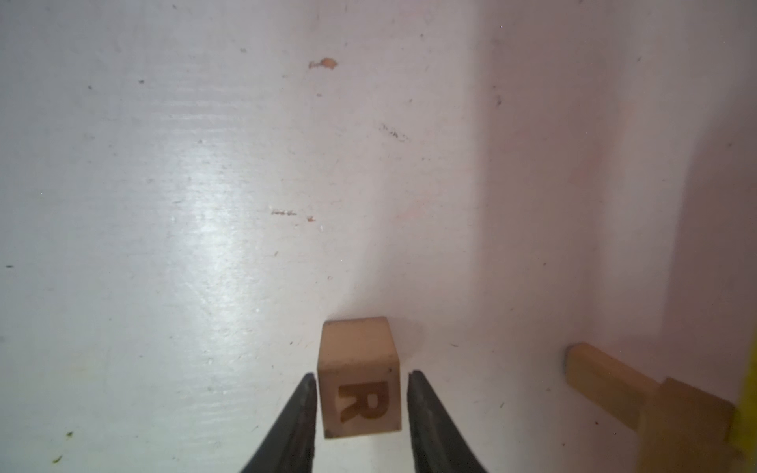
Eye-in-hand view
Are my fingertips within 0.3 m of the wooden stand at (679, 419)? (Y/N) Y
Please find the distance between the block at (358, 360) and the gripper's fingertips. Around 1.4 cm
